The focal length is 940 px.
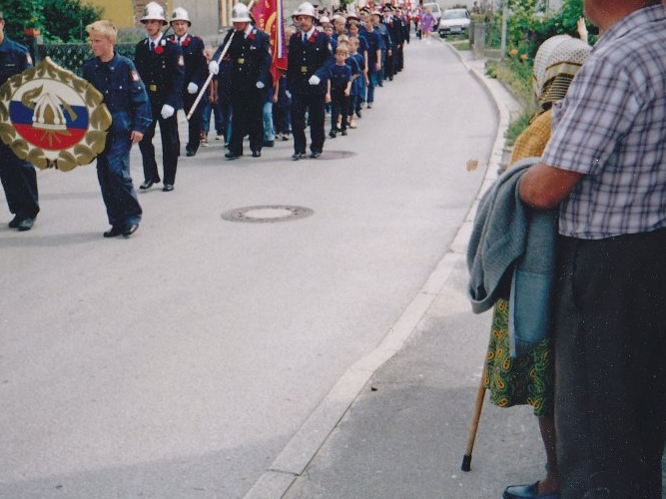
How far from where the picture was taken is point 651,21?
2615 mm

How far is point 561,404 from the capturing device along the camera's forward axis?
2880 millimetres

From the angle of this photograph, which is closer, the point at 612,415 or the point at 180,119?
the point at 612,415

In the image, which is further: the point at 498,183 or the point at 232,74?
the point at 232,74

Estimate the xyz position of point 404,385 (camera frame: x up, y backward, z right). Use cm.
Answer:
(-71, -492, 37)

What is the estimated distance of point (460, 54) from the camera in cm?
4097

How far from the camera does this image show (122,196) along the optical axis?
8.61m

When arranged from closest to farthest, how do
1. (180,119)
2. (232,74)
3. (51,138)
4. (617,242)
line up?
1. (617,242)
2. (51,138)
3. (232,74)
4. (180,119)

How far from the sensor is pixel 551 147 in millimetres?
2656

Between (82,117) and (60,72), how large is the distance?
17.4 inches

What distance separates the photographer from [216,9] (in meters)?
28.4

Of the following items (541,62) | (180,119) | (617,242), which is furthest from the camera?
(180,119)

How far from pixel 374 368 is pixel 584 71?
112 inches

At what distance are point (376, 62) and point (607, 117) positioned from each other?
2074 centimetres

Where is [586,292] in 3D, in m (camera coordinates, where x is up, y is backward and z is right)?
(-0.13, -2.74, 0.73)

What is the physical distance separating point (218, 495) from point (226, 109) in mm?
11918

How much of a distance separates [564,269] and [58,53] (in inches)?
818

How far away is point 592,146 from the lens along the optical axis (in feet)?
8.46

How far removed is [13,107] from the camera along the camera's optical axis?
844cm

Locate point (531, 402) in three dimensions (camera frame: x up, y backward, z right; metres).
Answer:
(-0.55, -3.42, 0.72)

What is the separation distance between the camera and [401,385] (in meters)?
4.92

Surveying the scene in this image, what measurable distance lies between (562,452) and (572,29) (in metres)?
16.9

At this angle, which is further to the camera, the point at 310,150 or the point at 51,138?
the point at 310,150
